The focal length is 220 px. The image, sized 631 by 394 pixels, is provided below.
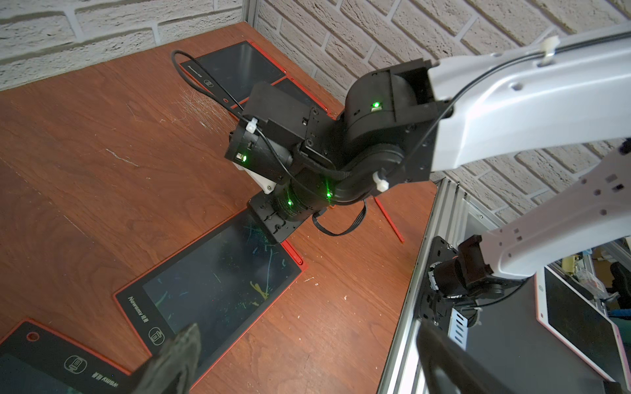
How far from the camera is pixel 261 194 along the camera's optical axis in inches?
11.37

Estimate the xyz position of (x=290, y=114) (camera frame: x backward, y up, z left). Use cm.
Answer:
(-18.3, 6.9, 1.7)

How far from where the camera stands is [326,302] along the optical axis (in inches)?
14.19

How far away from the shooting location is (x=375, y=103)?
0.533 feet

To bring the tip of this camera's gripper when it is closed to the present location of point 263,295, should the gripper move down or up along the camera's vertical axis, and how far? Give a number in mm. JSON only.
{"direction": "down", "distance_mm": 79}

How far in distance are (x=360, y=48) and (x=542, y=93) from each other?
495 mm

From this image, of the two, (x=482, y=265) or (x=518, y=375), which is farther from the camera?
(x=518, y=375)

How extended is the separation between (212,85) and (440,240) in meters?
0.590

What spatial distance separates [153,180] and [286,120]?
0.282 meters

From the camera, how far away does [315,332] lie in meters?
0.336

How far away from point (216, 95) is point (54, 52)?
244 mm

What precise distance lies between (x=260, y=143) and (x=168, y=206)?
236mm

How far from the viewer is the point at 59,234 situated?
278mm

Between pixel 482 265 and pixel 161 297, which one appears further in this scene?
pixel 482 265

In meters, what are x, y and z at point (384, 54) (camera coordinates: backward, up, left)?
(-0.515, 0.325, -0.171)

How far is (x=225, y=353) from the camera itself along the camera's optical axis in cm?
28.5

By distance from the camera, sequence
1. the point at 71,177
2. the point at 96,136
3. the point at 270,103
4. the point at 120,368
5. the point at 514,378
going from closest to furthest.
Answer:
the point at 270,103, the point at 120,368, the point at 71,177, the point at 96,136, the point at 514,378

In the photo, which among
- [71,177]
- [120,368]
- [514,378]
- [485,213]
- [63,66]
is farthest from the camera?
[485,213]

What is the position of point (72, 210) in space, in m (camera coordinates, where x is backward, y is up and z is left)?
(-0.293, -0.009, 0.317)

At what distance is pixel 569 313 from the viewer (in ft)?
1.814

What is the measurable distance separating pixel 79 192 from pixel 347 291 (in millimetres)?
422

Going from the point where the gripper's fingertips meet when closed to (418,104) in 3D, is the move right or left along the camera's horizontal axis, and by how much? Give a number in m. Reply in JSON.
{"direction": "right", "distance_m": 0.073}

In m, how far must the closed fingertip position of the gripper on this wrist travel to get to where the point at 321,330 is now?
0.279

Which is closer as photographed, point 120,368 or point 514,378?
point 120,368

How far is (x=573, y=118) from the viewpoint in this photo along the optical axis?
140mm

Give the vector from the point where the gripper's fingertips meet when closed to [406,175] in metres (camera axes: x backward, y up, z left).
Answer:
(-0.075, 0.071, -0.073)

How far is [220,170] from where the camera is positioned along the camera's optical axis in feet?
1.290
